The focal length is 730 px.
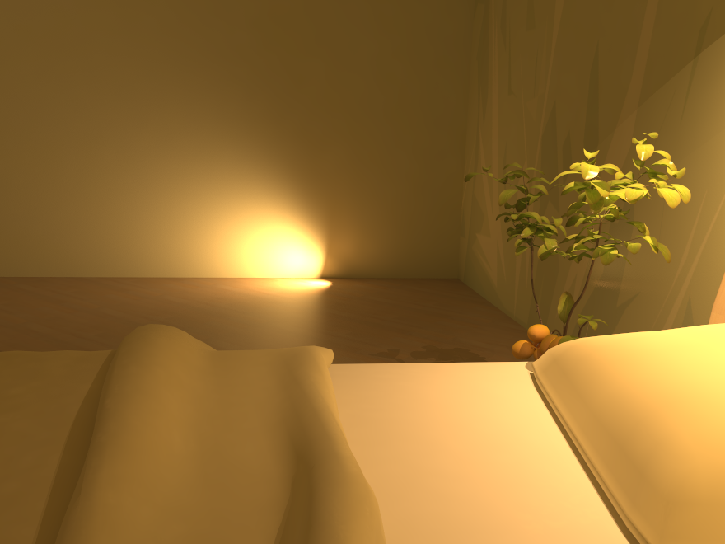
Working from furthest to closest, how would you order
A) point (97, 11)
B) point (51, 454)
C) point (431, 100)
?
point (431, 100) → point (97, 11) → point (51, 454)

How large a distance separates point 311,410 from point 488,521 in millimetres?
334

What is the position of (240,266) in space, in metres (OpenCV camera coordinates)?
(-0.75, -0.03, 4.48)

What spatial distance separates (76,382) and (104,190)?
10.1ft

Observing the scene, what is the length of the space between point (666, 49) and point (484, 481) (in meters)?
1.79

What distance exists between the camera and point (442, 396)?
155 centimetres

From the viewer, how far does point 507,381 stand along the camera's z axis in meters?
1.65

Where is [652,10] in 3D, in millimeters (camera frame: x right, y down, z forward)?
(970, -877, 2470)

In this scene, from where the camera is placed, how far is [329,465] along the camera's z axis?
3.10 feet

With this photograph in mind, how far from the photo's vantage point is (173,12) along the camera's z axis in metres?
4.13

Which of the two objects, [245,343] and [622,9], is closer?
[622,9]

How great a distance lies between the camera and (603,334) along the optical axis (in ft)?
9.17

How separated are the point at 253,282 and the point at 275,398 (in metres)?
3.04

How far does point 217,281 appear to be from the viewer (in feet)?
14.3

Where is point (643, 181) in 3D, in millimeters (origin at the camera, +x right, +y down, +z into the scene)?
(960, -309, 2523)

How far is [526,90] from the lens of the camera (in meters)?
3.56

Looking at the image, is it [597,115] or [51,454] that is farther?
[597,115]

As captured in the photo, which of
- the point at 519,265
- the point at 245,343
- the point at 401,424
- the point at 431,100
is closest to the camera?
the point at 401,424

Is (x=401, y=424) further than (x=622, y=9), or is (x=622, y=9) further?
(x=622, y=9)

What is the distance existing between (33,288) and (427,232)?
7.69 feet

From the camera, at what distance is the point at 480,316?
12.3 ft

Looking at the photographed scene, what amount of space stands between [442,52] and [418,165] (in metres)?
0.69

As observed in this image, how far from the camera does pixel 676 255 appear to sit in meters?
2.32
